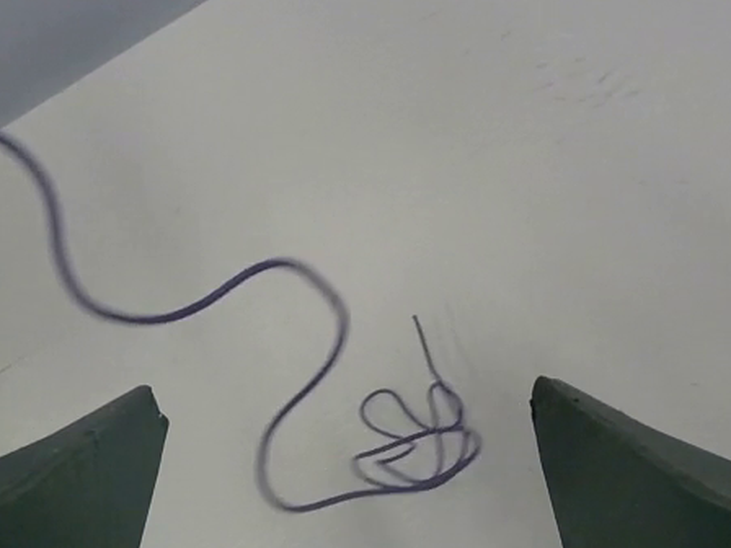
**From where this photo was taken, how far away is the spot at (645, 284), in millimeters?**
approx. 312 mm

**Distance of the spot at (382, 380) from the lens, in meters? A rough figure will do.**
approx. 0.32 m

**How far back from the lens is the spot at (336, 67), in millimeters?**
approx. 434 mm

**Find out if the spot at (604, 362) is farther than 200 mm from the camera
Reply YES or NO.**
YES

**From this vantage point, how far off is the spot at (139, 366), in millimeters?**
approx. 356 mm

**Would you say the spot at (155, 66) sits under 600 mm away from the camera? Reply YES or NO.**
YES

